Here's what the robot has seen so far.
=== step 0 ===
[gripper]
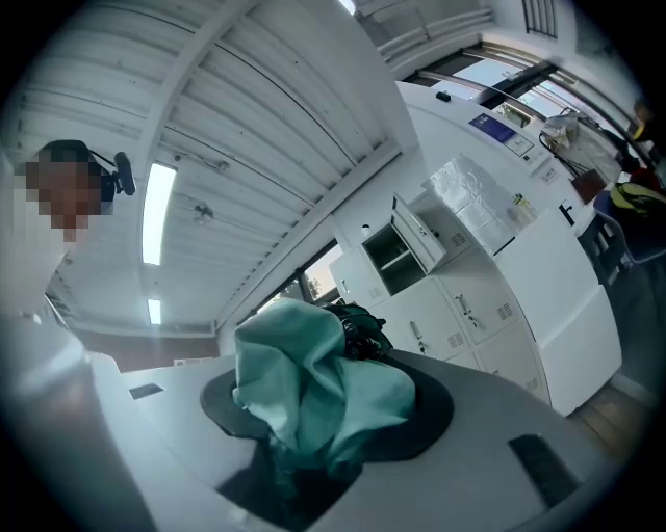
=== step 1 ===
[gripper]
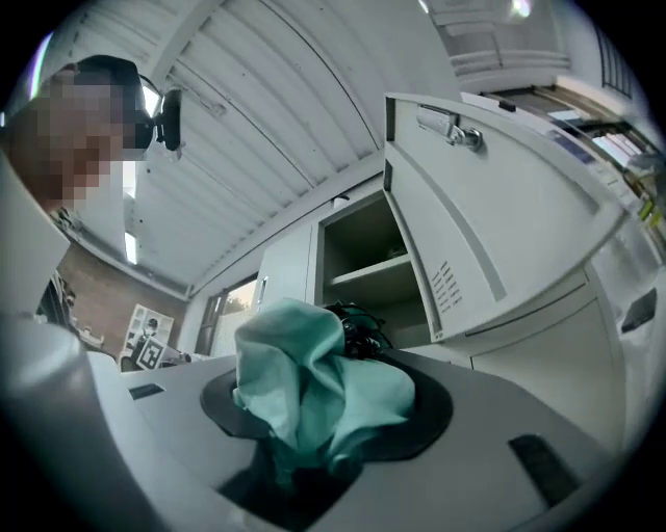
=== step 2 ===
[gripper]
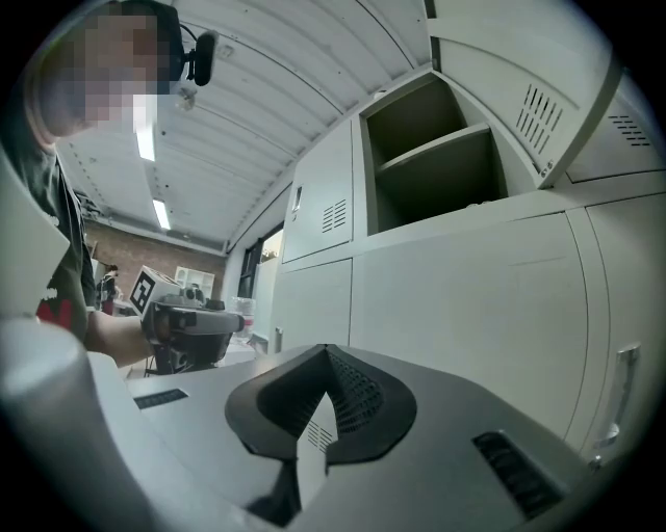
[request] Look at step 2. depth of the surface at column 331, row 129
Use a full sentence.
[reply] The surface at column 331, row 129 is at a depth of 1.22 m.
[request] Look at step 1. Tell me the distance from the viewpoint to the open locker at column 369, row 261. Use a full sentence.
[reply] The open locker at column 369, row 261 sits 0.71 m from the camera.
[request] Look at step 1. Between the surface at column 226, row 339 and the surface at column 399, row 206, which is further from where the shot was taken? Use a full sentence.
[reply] For the surface at column 399, row 206 versus the surface at column 226, row 339, the deeper object is the surface at column 226, row 339.
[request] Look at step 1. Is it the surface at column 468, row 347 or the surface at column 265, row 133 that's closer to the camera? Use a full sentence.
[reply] In the comparison between the surface at column 468, row 347 and the surface at column 265, row 133, the closer to the camera is the surface at column 468, row 347.
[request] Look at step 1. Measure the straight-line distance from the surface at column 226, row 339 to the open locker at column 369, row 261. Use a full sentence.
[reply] The estimated distance from the open locker at column 369, row 261 to the surface at column 226, row 339 is 2.85 m.
